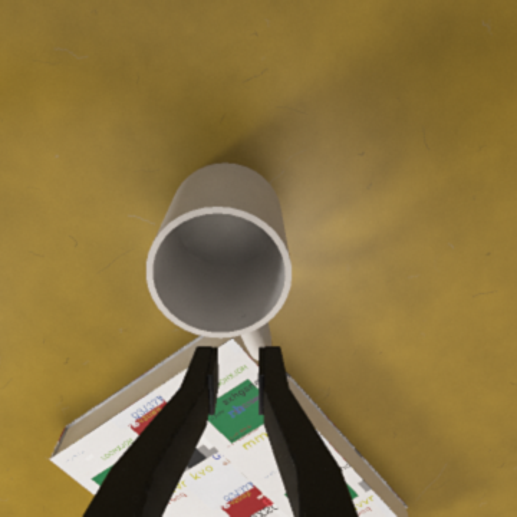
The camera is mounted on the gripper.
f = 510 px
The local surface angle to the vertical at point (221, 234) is 90°.
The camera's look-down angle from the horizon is 66°.
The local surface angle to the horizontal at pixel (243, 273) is 90°.
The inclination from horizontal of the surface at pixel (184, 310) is 90°.
